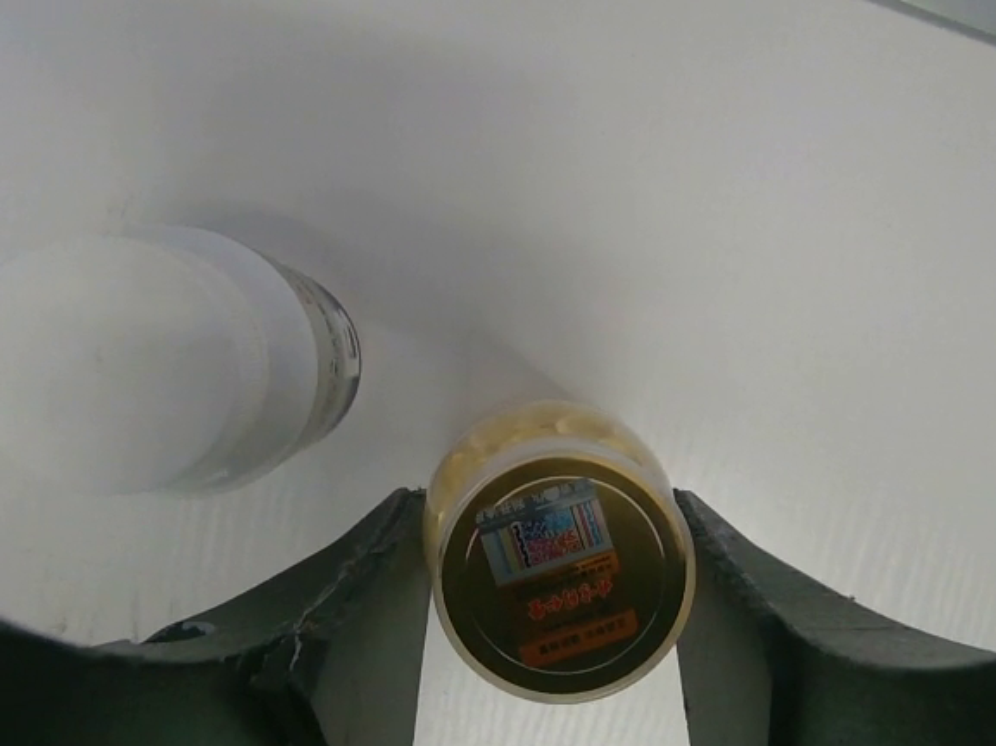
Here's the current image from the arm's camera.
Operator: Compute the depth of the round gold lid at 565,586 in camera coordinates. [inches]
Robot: 4.3in.
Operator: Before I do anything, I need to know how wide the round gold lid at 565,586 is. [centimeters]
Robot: 4.1cm.
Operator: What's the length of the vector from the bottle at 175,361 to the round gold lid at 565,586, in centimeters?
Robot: 7.1cm.
